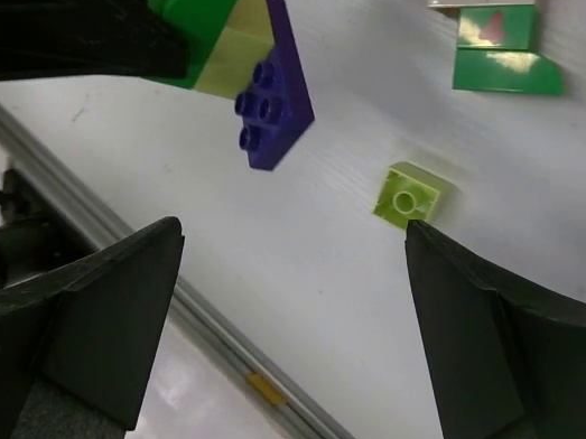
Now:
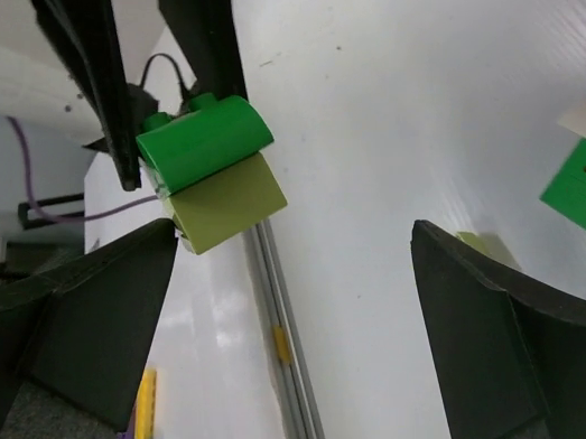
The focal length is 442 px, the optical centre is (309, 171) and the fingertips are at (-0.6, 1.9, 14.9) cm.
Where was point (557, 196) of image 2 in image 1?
[468, 77]
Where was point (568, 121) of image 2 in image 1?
[440, 0]
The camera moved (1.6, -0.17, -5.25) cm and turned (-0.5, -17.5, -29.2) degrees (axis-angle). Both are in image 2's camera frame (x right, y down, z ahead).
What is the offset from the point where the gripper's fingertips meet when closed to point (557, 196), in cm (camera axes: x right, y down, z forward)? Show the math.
Same point in image 1: (468, 77)
Lens distortion: small
With the camera's turn undone = (468, 77) rotated by (0.5, 17.5, 29.2) degrees = (675, 200)
Disparity in x = 675 − 557 = 118 px
Pixels from centre = 675 − 309 = 366 px
Depth = (focal length × move right − pixels from centre × move ahead) / disparity = (442 × 1.6 − 366 × (-5.25)) / 118 = (707.2 − (-1921.5)) / 118 = 2628.7 / 118 = 22.3 cm
Right of the camera ≈ 12.7 cm
Down from the camera ≈ 1.3 cm
Offset = (right, down, depth) − fingertips = (12.7, 1.3, 22.3) − (-0.6, 1.9, 14.9) = (13.3, -0.6, 7.4) cm
Would closing now pinch that exact spot? no
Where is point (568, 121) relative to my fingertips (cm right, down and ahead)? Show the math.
Same point in image 1: (440, 0)
Lens distortion: small
With the camera's turn undone = (440, 0) rotated by (0.5, 17.5, 29.2) degrees = (689, 103)
Disparity in x = 689 − 568 = 121 px
Pixels from centre = 689 − 309 = 380 px
Depth = (focal length × move right − pixels from centre × move ahead) / disparity = (442 × 1.6 − 380 × (-5.25)) / 121 = (707.2 − (-1995)) / 121 = 2702.2 / 121 = 22.3 cm
Right of the camera ≈ 13.2 cm
Down from the camera ≈ -2.6 cm
Offset = (right, down, depth) − fingertips = (13.2, -2.6, 22.3) − (-0.6, 1.9, 14.9) = (13.8, -4.5, 7.4) cm
Would closing now pinch that exact spot? no
